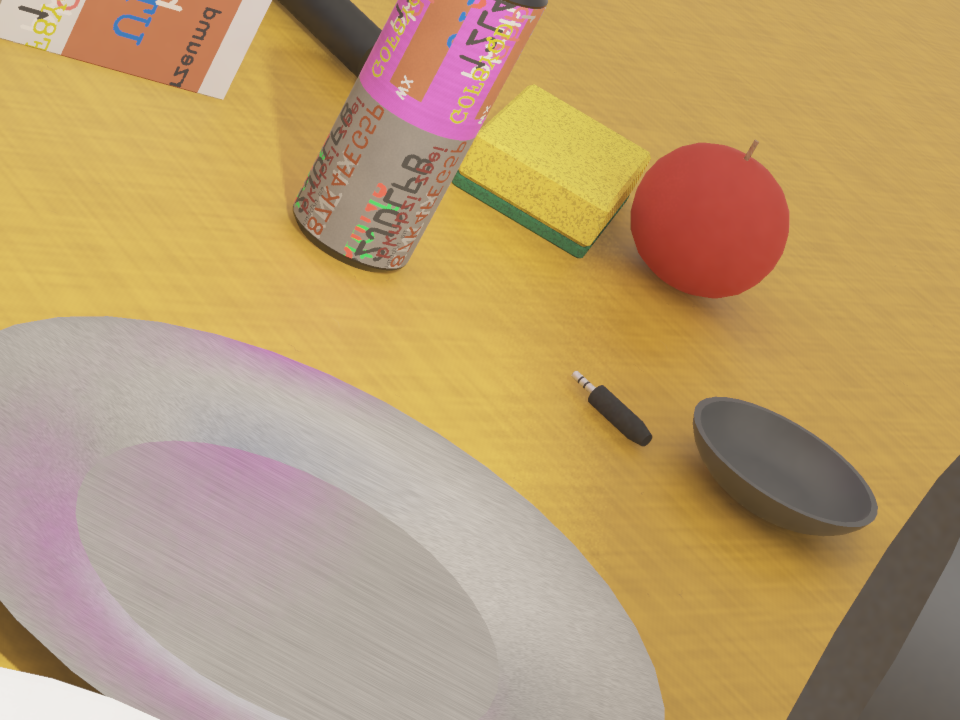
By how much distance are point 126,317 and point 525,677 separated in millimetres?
204

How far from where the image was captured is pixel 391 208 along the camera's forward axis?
102.4cm

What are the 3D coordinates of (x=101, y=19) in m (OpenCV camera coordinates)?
(-0.159, -0.143, 1.077)

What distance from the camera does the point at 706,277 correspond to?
116.7cm

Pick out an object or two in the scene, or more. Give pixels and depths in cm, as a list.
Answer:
- sponge (552, 170): 116.3 cm
- bowl (781, 469): 106.2 cm

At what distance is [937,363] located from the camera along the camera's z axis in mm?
1284

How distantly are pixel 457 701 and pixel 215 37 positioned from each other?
41.3cm

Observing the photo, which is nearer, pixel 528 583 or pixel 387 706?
pixel 387 706

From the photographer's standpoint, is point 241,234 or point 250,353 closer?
point 250,353

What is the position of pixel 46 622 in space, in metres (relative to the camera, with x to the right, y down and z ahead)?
(-0.119, 0.072, 0.700)

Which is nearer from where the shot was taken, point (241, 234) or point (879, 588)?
point (879, 588)

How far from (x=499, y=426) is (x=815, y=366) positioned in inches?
10.48

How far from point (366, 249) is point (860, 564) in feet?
0.775

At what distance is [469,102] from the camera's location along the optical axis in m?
1.008

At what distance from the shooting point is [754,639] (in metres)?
0.929

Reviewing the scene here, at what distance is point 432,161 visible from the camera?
1.017 metres

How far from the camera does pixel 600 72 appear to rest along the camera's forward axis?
4.687ft

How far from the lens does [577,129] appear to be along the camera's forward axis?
123.0cm
